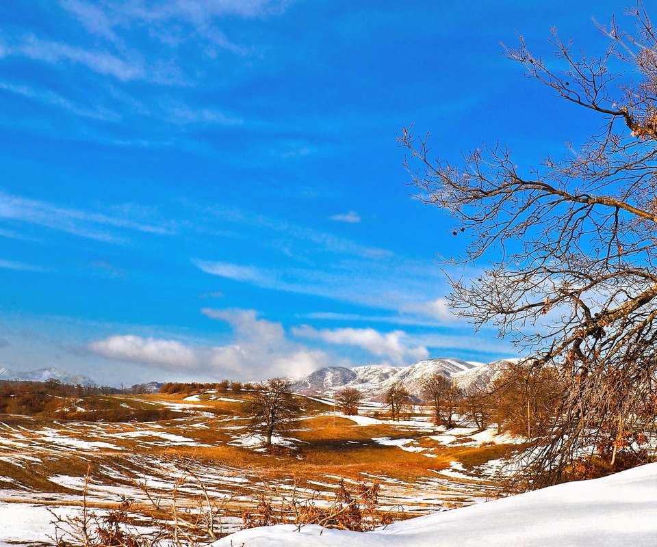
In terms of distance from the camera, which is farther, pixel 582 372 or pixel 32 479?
pixel 32 479

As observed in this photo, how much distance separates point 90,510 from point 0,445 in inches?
1042

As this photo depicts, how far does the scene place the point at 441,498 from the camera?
94.3ft

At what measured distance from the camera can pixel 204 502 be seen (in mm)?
21047

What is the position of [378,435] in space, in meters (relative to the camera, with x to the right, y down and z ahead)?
(7.99, 25.72, 78.31)

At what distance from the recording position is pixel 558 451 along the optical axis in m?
7.32

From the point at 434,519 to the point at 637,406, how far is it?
13.5 feet

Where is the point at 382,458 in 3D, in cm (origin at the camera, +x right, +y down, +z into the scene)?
(641, 2210, 5881)

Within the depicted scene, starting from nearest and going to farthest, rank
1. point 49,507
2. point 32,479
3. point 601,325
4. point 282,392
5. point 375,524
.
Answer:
point 375,524, point 601,325, point 49,507, point 32,479, point 282,392

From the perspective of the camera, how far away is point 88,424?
226ft

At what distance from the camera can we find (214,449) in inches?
2042

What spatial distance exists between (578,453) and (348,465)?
45.3m

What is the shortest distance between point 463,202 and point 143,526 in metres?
12.2

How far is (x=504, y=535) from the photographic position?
11.1ft

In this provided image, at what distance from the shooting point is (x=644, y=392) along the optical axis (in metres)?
7.00

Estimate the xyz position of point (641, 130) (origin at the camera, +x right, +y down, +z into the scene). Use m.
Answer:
(4.28, -1.95, 6.73)

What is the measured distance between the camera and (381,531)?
15.4 ft

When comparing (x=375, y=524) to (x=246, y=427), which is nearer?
(x=375, y=524)

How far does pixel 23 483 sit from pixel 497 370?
26314 millimetres

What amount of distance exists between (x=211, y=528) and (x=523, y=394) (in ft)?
17.1

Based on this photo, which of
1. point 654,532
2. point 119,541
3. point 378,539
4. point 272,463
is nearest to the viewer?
point 654,532

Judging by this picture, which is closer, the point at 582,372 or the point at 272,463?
the point at 582,372

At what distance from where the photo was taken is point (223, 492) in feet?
87.2
